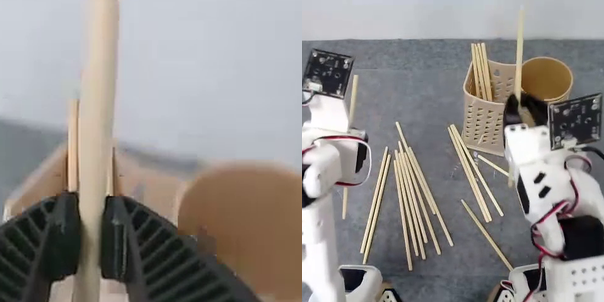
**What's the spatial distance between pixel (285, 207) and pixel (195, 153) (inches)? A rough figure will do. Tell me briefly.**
Around 11 in, point to point.

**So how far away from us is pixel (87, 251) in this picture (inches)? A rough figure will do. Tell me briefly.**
It's about 5 in away.

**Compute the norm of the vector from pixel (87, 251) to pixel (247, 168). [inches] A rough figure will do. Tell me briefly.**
Roughly 5 in in a straight line.

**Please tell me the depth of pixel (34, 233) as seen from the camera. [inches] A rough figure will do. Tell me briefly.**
About 4 in.

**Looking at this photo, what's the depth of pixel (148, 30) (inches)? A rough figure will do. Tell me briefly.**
Somewhere near 18 in.

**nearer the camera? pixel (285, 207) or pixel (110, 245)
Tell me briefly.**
Pixel (110, 245) sits closer.

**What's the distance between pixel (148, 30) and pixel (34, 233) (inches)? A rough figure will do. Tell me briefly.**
Approximately 15 in.

